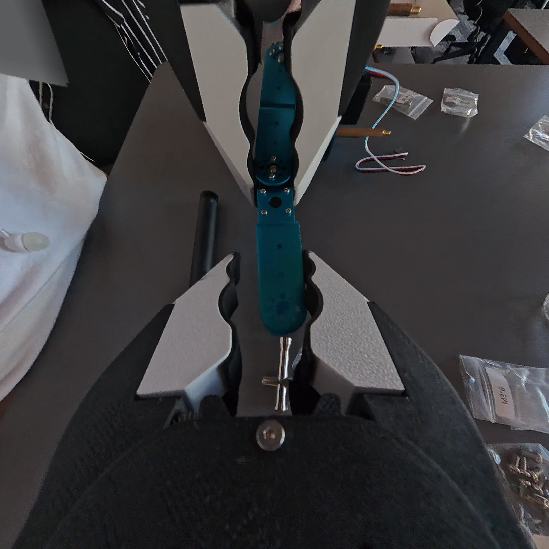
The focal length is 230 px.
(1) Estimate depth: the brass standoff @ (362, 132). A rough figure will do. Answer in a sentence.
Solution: The brass standoff @ (362, 132) lies at roughly 19 centimeters from the camera.
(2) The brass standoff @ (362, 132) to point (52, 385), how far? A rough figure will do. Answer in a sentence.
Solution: The actual distance between the brass standoff @ (362, 132) and point (52, 385) is close to 30 centimeters.
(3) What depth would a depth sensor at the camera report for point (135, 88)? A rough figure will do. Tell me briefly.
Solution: Measured from the camera, point (135, 88) is 87 centimeters away.
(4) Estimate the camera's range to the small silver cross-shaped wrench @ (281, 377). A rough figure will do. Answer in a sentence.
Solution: Judging by eye, the small silver cross-shaped wrench @ (281, 377) is 15 centimeters from the camera.
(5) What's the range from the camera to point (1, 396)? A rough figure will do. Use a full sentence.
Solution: The distance between the camera and point (1, 396) comes out to 15 centimeters.
